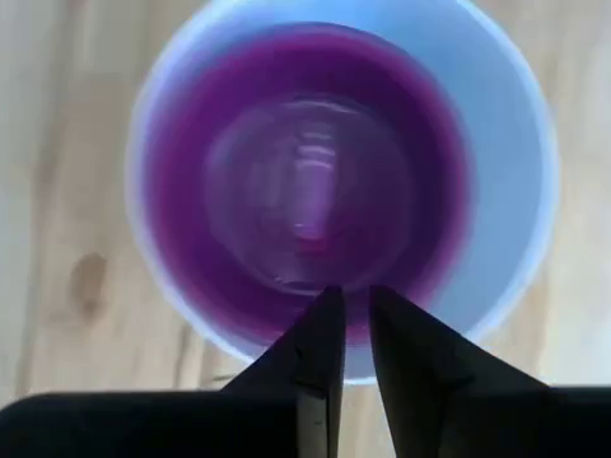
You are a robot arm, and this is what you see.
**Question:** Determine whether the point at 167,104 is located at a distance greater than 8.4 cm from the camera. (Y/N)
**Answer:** Y.

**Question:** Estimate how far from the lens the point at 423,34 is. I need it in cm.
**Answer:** The depth is 15.9 cm.

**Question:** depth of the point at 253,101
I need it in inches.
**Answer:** It's 7.0 in away.

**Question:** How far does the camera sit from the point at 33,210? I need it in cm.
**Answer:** The depth is 22.1 cm.

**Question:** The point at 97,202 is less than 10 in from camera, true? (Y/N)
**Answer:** Y.

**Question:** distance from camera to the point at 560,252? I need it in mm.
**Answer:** Maybe 213 mm.

